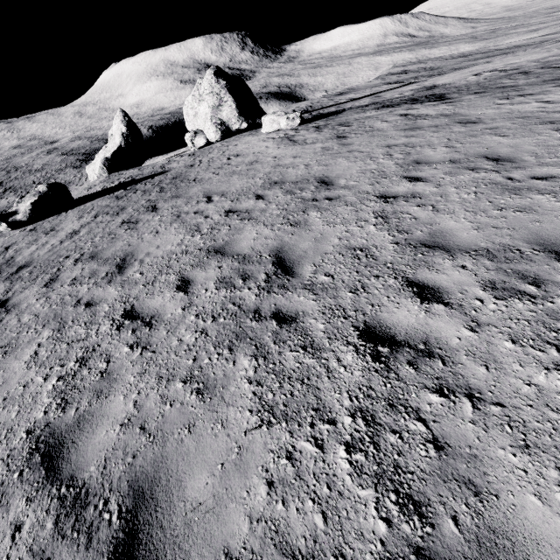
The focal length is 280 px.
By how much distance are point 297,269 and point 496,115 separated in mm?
9816

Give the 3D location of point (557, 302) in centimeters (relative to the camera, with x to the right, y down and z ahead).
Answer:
(320, 26, 323)

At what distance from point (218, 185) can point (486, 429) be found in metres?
10.5

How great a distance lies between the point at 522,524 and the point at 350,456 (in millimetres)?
1196

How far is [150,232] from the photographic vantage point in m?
8.09

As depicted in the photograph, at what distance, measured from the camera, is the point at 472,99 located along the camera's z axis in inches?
469

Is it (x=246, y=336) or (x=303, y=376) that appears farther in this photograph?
(x=246, y=336)

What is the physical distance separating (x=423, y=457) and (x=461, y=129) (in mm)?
10359

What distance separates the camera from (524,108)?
9.27 meters

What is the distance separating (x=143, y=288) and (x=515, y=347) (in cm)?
587

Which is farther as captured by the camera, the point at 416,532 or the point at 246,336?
the point at 246,336

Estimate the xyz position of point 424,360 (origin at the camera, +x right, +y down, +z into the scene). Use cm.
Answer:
(158, 87, 305)

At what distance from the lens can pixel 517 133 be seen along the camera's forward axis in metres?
7.58

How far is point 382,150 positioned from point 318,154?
262 cm

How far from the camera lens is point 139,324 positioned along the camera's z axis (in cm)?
467

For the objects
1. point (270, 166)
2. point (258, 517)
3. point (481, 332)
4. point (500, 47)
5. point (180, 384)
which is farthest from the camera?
point (500, 47)

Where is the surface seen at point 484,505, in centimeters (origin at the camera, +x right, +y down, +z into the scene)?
(150, 165, 205)

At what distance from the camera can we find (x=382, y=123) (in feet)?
40.8

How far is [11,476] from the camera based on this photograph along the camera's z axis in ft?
9.91

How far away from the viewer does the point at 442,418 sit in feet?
8.40

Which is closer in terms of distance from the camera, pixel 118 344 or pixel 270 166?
pixel 118 344

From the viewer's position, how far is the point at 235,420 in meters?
2.98

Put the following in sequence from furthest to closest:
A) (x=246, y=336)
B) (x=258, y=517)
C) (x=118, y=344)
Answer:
(x=118, y=344), (x=246, y=336), (x=258, y=517)
